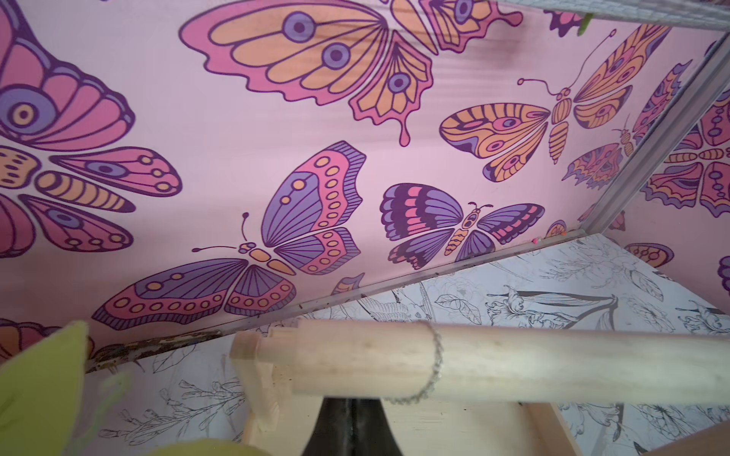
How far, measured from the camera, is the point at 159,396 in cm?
25.6

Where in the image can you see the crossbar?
[553, 367]

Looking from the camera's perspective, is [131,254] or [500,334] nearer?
[500,334]

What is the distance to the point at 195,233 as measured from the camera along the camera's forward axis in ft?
0.853

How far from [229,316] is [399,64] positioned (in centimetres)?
34.3

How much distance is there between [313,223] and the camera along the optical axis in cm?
30.9

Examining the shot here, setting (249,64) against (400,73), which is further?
(400,73)

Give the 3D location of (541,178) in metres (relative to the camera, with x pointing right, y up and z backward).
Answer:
(0.328, 0.072, -0.442)

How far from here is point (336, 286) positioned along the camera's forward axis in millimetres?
386

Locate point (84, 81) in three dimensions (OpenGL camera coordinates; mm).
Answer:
(-187, 93, -177)

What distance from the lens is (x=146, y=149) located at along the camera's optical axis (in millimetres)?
210

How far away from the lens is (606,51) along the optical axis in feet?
1.103

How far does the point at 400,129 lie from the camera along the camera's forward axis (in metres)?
0.286

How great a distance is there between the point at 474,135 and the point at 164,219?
14.27 inches

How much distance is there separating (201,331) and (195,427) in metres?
0.107

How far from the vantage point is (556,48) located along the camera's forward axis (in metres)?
0.303

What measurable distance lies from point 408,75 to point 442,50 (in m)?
0.040

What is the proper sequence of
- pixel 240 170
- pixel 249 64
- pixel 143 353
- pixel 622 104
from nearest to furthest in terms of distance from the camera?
pixel 249 64, pixel 240 170, pixel 143 353, pixel 622 104
